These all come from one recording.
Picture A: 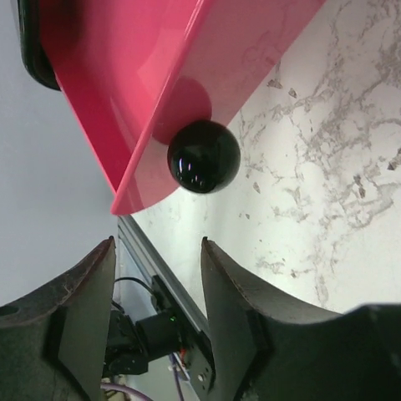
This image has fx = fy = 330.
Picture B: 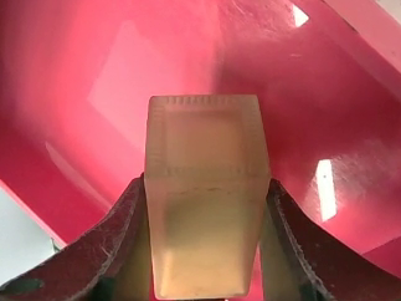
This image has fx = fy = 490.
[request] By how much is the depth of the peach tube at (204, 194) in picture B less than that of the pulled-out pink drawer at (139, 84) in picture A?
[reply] 3.2 in
